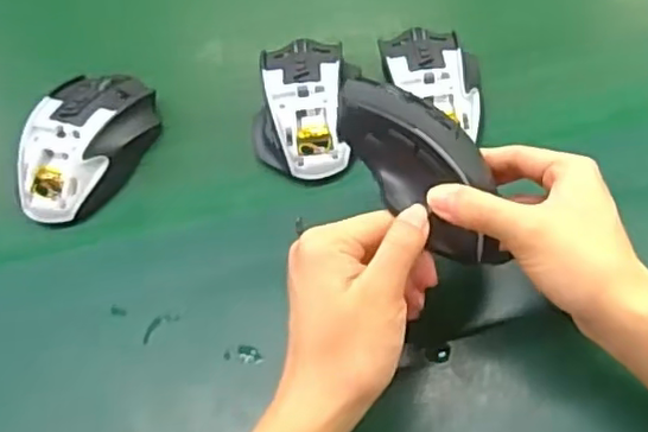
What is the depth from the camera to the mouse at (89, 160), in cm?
48.8
